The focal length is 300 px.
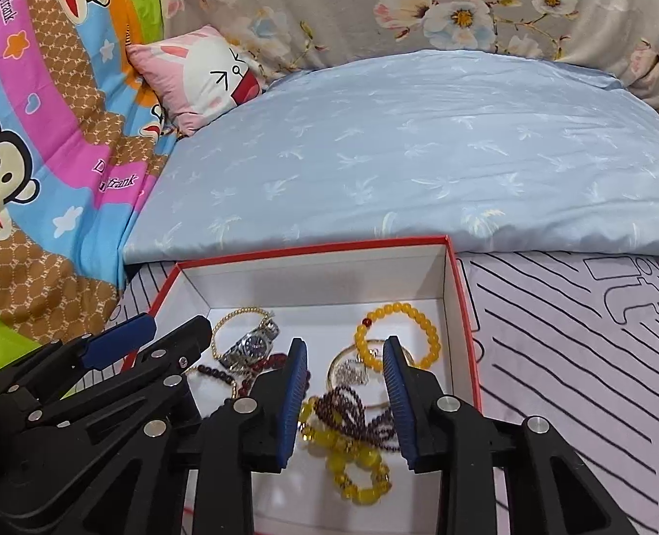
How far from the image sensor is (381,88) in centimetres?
58.8

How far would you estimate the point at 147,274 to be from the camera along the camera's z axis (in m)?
0.361

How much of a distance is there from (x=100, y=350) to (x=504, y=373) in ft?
0.818

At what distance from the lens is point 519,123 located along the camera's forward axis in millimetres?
361

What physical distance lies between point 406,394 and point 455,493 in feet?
0.129

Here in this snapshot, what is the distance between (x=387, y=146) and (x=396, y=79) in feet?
1.314

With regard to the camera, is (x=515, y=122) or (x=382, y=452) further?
(x=515, y=122)

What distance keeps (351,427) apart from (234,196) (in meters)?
0.303

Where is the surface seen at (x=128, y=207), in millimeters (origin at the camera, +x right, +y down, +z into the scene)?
(-326, -97, 407)

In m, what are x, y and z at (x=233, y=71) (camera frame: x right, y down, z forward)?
(-0.294, -0.587, 0.739)

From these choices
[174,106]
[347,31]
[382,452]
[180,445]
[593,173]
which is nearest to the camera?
[180,445]

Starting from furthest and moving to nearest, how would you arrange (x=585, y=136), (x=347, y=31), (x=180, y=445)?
(x=347, y=31), (x=585, y=136), (x=180, y=445)

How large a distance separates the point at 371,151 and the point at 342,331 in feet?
0.802

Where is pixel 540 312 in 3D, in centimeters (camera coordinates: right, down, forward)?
(16.4, 3.5, 19.4)

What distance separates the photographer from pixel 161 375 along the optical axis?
9.7 centimetres

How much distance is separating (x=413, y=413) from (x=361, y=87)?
0.718 meters

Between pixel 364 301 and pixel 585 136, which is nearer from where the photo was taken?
pixel 364 301

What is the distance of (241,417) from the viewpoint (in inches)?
2.81

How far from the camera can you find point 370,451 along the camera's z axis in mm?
158

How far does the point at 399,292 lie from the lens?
0.235m

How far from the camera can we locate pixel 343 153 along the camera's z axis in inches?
14.99

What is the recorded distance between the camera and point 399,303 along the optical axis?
0.234m

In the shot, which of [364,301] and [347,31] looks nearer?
[364,301]
